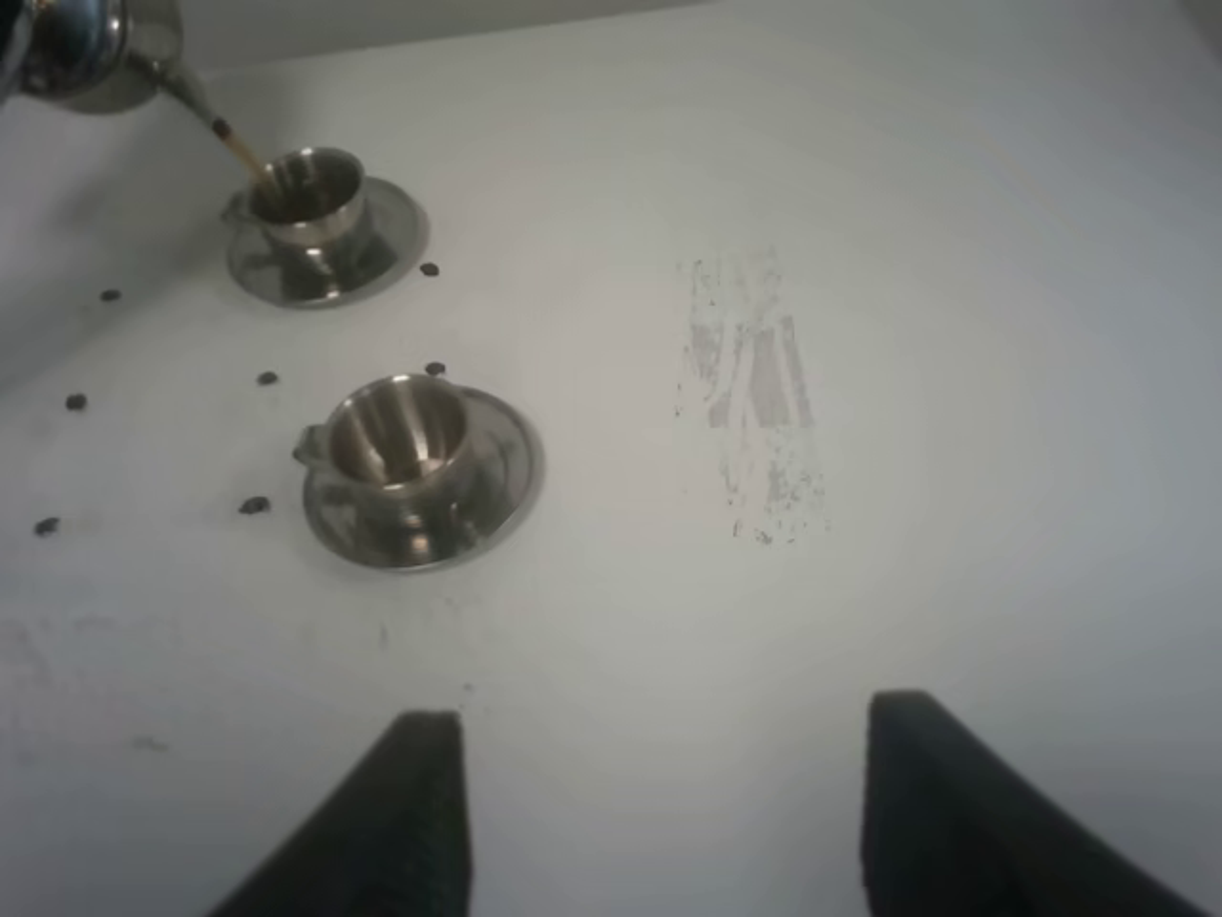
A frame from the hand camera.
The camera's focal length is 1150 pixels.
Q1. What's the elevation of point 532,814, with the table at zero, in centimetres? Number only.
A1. 0.0

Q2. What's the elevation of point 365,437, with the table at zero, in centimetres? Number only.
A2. 2.9

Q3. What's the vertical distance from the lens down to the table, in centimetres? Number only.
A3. 35.6

